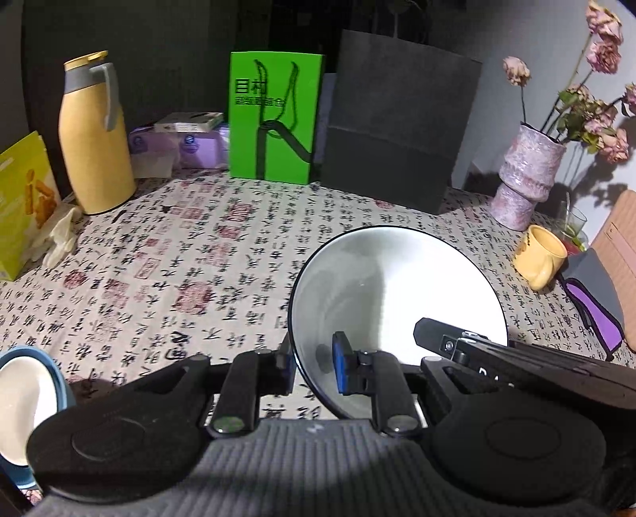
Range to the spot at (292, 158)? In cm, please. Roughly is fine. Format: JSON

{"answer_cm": 58}

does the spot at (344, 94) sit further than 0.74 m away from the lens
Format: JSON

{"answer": false}

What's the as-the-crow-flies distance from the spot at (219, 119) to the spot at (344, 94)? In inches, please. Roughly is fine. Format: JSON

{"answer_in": 12}

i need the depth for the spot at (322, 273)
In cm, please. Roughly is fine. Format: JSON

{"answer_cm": 16}

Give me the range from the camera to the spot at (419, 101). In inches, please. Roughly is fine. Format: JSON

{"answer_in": 18}

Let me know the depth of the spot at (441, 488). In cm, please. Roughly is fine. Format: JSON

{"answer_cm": 4}

